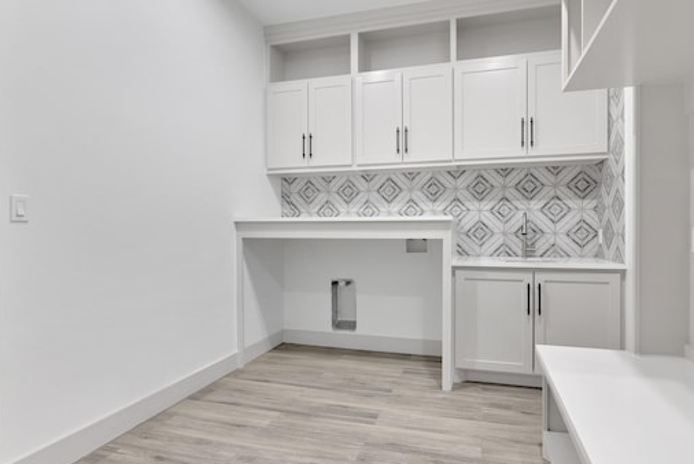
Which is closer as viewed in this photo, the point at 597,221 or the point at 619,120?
the point at 619,120

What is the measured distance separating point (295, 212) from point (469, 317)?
183cm

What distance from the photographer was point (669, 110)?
60.8 inches

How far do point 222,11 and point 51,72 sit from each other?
4.85 feet

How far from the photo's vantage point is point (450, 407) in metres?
2.34

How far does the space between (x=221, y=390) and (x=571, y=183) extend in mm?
2781

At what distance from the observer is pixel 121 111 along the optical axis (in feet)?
7.07

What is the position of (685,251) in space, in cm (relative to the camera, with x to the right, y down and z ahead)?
(128, 8, 153)

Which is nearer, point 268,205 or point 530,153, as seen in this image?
point 530,153

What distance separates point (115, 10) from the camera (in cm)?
214

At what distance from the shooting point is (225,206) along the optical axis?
298 cm

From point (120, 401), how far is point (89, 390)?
0.21 meters

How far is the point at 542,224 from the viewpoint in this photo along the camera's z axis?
305 centimetres

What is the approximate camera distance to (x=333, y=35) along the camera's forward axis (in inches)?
131

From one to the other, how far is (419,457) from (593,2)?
183cm

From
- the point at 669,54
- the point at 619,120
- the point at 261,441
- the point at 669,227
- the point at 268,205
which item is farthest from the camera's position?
the point at 268,205

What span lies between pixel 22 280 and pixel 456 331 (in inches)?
87.8

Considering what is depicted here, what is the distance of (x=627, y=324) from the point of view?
1654 millimetres

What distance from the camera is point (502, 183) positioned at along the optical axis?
316 centimetres

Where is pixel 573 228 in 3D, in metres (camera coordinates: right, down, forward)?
(1.65, -0.02, 2.98)

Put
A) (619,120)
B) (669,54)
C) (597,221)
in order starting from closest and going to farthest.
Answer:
(669,54) → (619,120) → (597,221)

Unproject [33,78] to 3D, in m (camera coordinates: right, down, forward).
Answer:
(-1.24, -0.61, 1.75)

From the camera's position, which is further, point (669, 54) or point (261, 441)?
point (261, 441)
